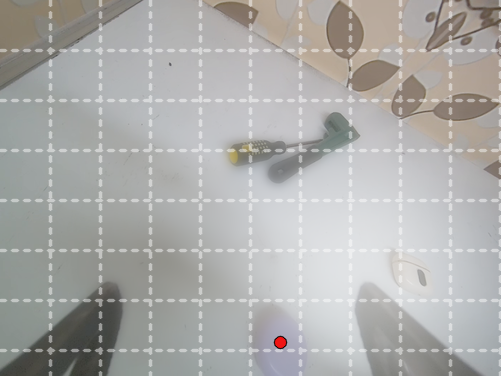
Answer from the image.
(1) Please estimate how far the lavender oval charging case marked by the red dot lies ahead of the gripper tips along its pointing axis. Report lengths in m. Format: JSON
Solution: {"value_m": 0.060}
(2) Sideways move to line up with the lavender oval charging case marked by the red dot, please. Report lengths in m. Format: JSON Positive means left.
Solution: {"left_m": -0.037}
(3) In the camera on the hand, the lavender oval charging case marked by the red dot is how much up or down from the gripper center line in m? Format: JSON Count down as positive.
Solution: {"down_m": 0.141}
